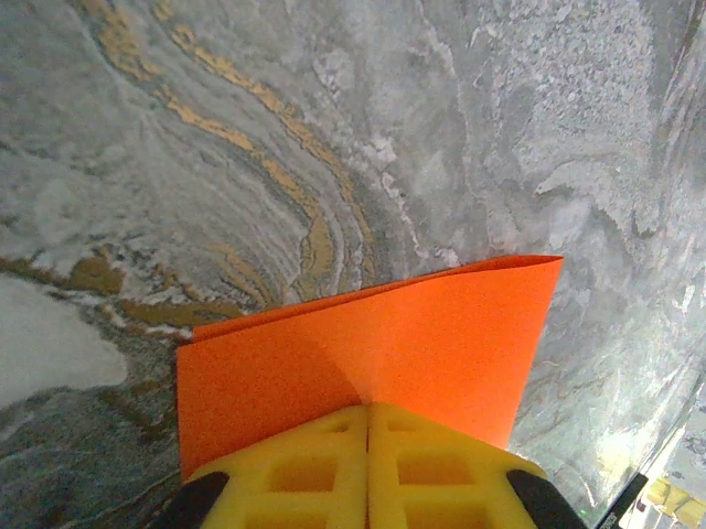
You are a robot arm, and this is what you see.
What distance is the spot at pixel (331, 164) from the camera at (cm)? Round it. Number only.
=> 7
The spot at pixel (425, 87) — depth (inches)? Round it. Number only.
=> 3
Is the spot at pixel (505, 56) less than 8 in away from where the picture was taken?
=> Yep
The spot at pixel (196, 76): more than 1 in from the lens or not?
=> Yep
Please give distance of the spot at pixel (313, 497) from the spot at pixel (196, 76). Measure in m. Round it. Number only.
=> 0.06
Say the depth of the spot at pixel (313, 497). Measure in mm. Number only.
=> 58
